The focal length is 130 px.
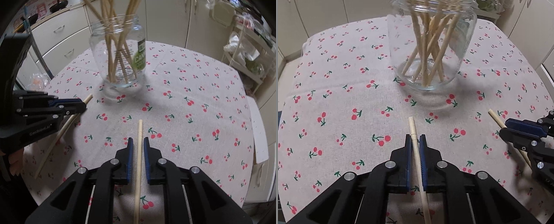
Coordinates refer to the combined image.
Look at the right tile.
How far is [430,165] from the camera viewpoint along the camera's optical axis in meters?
0.084

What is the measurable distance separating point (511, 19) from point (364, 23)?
3.198ft

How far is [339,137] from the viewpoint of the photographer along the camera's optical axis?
0.124 meters

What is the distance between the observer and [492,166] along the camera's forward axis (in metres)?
0.121

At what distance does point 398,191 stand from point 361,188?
2.2 centimetres

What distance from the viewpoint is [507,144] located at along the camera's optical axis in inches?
5.27

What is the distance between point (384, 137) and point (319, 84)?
0.127 metres

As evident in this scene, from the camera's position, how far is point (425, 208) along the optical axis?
10.0 cm

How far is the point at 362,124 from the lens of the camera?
13.4cm

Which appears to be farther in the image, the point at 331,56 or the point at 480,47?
the point at 480,47

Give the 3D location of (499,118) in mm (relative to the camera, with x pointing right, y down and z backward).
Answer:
(107, 10, -146)

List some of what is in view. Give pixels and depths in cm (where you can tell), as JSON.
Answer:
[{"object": "cherry-print tablecloth", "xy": [332, 99], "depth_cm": 14.4}, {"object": "clear glass jar", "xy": [431, 52]}]

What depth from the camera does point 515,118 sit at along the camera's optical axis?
0.496 ft

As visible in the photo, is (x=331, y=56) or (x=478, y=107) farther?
(x=331, y=56)

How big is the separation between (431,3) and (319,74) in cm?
18.5

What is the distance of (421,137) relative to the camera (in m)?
0.122

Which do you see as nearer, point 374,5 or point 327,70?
point 327,70

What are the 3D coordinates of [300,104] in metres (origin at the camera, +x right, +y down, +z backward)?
(-0.163, -0.008, -0.134)
